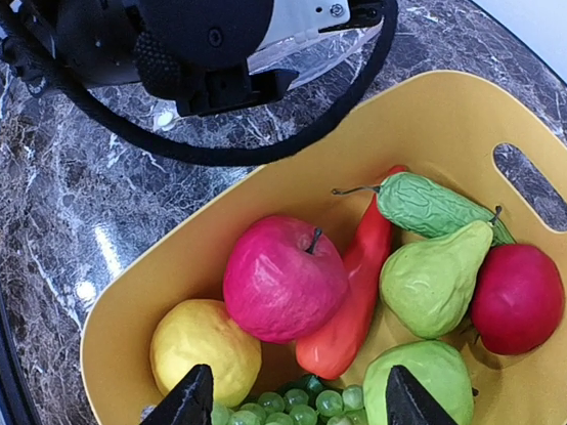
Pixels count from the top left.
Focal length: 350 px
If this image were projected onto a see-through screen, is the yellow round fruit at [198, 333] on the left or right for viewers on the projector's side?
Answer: left
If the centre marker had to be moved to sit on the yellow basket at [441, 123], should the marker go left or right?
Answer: right
